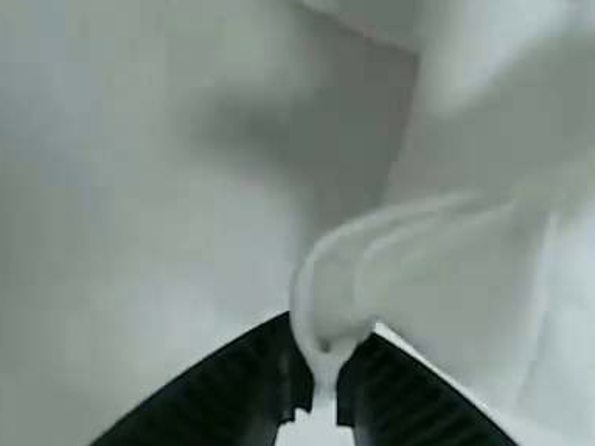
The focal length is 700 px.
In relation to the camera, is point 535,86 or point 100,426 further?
point 100,426

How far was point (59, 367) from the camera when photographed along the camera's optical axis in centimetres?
16.2

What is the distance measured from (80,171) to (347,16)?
0.062 metres

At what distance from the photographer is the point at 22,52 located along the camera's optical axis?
0.139 m

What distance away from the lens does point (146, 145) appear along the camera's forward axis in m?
0.143

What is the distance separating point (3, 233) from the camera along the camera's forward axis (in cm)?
15.2

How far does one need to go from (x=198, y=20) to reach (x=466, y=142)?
0.056m

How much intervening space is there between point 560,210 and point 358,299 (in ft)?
0.142

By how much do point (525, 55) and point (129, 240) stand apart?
8.8 cm

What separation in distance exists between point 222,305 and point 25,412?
0.177ft

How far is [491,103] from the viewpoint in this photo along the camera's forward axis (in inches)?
5.17

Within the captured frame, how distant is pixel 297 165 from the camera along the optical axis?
0.143 metres

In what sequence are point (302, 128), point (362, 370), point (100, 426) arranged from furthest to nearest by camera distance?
point (100, 426), point (302, 128), point (362, 370)

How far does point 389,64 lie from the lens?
0.135 meters

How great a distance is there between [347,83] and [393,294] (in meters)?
0.043

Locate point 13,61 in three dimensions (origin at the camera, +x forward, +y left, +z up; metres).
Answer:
(0.140, 0.054, 0.031)

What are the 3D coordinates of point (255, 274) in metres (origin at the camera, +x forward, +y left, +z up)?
(0.151, 0.009, -0.011)

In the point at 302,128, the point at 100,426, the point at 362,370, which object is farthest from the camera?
the point at 100,426

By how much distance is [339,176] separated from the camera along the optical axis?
0.143 meters

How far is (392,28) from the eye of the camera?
13.1cm

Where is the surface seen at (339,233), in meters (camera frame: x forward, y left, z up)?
(0.140, -0.008, -0.002)

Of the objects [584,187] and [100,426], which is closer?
[584,187]
